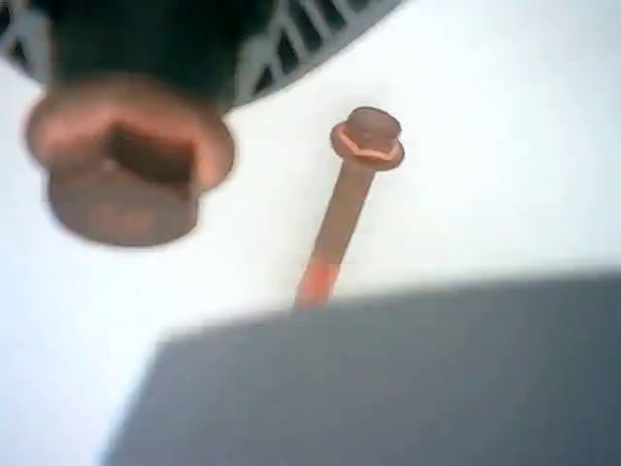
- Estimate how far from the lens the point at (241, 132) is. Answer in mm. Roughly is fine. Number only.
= 371
